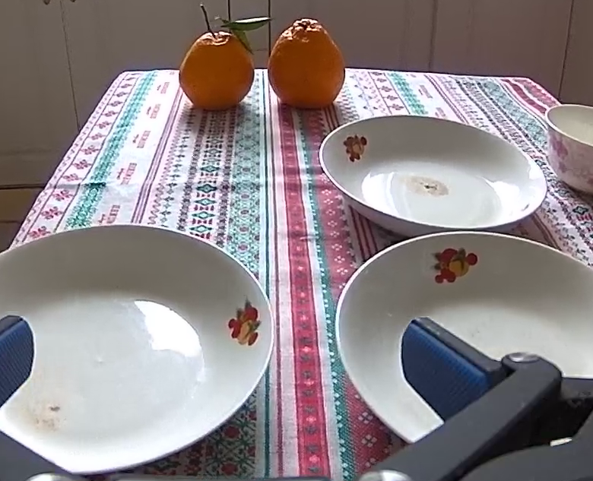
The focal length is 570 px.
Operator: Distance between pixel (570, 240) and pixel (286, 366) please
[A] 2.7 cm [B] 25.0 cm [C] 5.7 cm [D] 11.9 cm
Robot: [B]
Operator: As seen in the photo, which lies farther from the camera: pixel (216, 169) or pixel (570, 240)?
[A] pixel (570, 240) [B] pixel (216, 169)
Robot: [B]
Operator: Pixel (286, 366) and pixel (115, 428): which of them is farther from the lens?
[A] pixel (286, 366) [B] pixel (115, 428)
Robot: [A]
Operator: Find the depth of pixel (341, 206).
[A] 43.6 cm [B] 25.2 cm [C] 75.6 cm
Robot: [A]
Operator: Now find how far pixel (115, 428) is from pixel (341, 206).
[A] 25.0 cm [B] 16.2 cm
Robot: [A]
